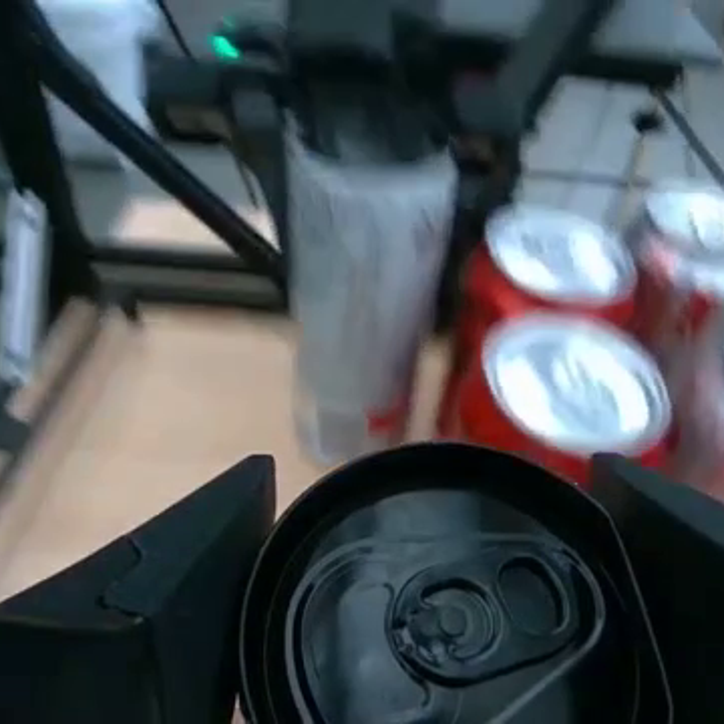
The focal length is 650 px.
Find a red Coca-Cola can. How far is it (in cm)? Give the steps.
Pixel: (560, 399)
Edge pixels: (480, 360), (665, 432)
Apparent span = √((665 − 480)² + (432 − 360)²) = 199 px
Actual span ≈ 5.5 cm
Depth = focal length × actual span ÷ apparent span = 650 × 5.5 ÷ 199 = 18.0 cm
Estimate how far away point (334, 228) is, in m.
0.227
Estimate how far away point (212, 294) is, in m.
0.600
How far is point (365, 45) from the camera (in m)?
0.280
